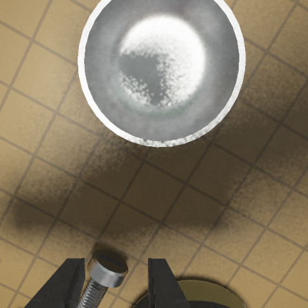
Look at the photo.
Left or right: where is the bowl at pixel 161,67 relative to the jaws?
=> right
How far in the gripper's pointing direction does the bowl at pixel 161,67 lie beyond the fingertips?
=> 0.044 metres
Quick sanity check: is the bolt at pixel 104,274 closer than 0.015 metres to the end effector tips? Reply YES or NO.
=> NO
